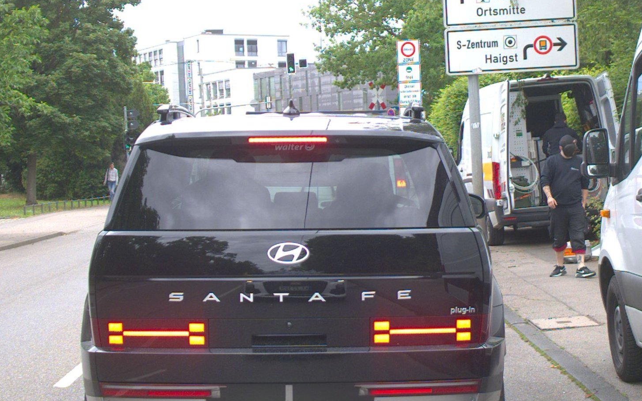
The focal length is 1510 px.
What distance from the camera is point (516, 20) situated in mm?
22787

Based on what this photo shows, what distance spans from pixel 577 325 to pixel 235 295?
763 centimetres

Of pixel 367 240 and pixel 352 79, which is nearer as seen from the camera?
pixel 367 240

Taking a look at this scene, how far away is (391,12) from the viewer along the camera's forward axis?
63.6 meters

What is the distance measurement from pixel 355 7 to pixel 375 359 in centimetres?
5695

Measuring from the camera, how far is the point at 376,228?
20.0ft

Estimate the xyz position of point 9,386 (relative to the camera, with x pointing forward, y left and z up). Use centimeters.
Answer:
(1037, 213, -126)

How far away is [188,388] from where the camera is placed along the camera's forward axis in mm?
6037

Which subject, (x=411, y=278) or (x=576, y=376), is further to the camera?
(x=576, y=376)

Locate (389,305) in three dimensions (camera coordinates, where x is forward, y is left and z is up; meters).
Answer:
(6.04, -0.27, -0.42)

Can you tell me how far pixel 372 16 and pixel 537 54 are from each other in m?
40.5

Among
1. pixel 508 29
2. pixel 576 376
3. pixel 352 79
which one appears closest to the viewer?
pixel 576 376

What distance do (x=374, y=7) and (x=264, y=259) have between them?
58.1 meters

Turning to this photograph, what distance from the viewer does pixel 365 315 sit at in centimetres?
605

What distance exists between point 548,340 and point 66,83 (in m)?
47.1

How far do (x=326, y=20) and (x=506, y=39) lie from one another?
4019 centimetres

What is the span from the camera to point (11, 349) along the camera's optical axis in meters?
12.5

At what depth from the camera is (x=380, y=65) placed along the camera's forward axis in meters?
65.8

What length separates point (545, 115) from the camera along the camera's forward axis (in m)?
25.7

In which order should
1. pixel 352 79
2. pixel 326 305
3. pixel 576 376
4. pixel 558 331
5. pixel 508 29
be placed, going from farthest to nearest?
1. pixel 352 79
2. pixel 508 29
3. pixel 558 331
4. pixel 576 376
5. pixel 326 305

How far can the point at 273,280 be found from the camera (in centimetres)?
591

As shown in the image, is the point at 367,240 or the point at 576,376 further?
the point at 576,376

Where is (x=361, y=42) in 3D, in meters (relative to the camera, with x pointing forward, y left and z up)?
(61.21, -1.66, 6.39)
